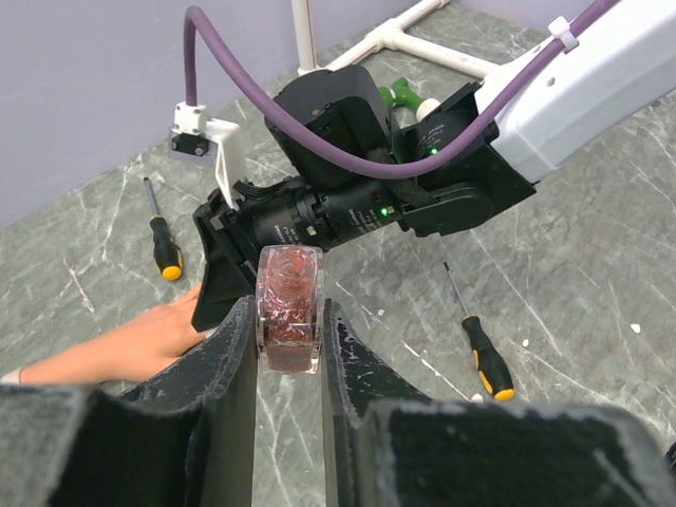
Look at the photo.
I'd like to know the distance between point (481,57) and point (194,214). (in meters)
0.627

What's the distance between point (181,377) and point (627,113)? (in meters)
0.278

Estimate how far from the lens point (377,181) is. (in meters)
0.321

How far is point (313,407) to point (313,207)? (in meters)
0.198

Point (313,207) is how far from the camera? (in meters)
0.333

